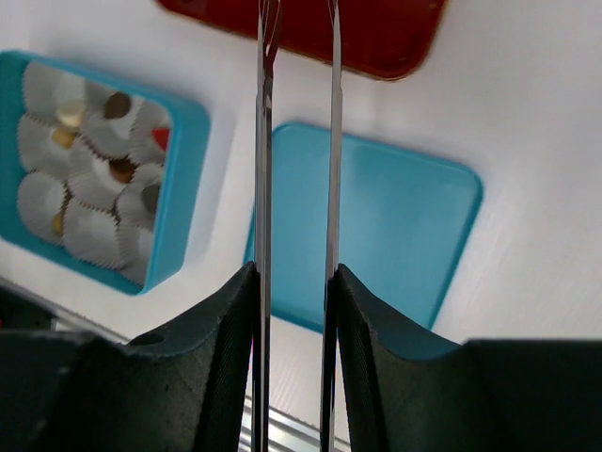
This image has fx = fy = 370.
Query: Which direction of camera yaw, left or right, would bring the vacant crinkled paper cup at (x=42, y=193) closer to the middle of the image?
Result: left
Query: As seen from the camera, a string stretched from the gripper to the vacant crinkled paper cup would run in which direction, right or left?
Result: left
